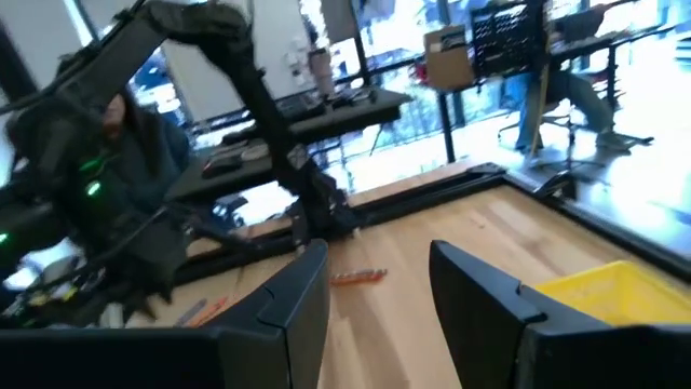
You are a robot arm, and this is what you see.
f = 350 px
Input: The yellow bin at pixel (615, 292): offset from the fingertips, in the hand frame in cm? Answer in a sentence.
Output: I'd say 26.0 centimetres to the right, 16.4 centimetres down and 20.3 centimetres forward.
